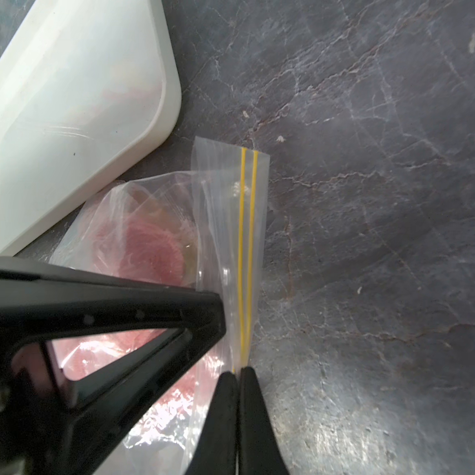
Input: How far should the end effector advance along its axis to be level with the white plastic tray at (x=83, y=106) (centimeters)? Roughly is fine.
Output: About 23 cm, forward only.
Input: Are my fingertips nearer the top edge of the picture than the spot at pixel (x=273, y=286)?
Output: No.
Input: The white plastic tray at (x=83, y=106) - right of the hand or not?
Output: No.
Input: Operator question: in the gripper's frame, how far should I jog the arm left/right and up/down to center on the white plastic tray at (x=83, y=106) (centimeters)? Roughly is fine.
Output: It's 15 cm left and 7 cm up in the gripper's frame.
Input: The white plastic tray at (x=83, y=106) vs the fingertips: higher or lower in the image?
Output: In the image, the white plastic tray at (x=83, y=106) appears higher than the fingertips.
